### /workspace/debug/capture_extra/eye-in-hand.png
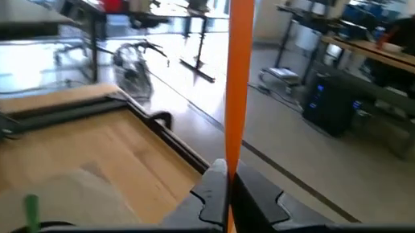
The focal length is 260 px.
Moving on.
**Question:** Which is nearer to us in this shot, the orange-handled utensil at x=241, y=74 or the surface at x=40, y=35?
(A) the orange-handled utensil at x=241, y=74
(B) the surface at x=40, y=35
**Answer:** A

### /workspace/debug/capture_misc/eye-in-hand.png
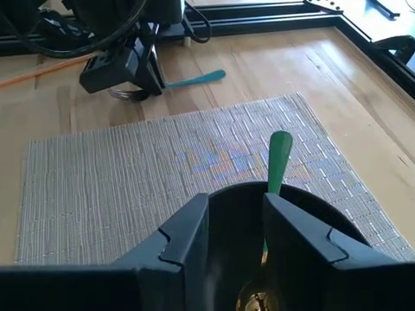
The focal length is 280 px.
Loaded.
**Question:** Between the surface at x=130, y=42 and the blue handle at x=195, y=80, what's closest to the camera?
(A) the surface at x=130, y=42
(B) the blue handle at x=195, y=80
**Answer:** A

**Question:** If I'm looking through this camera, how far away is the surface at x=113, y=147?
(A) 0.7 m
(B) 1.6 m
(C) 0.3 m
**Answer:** C

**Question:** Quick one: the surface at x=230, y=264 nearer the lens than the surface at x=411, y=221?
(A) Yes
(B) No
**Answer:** A

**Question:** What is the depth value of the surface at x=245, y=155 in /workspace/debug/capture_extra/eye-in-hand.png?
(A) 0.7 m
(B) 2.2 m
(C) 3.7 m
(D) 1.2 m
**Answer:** B

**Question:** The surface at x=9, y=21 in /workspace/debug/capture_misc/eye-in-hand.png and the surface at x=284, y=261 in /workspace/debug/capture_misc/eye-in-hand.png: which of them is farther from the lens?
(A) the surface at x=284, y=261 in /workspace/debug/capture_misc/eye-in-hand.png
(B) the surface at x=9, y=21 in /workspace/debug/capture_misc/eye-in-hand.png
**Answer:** B

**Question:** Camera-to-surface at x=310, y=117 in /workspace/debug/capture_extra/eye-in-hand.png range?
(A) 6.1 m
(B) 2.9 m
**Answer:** B

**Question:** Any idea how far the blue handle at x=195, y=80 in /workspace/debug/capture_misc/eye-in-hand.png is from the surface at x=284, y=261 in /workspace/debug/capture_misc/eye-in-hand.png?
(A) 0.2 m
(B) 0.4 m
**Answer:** B

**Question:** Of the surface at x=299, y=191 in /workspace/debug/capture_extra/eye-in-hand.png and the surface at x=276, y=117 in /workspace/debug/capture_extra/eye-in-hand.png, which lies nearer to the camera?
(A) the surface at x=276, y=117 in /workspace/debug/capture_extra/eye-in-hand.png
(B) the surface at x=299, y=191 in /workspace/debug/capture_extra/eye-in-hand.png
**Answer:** B

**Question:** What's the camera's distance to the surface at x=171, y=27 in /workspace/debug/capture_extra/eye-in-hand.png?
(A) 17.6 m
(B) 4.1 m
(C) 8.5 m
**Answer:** B

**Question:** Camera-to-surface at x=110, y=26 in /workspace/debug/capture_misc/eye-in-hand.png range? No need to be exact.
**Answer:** 0.3 m

